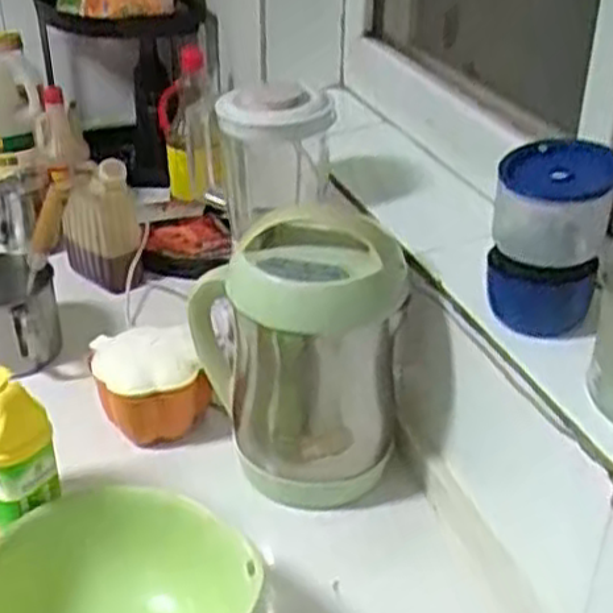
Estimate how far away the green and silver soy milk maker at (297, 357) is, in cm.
89.9
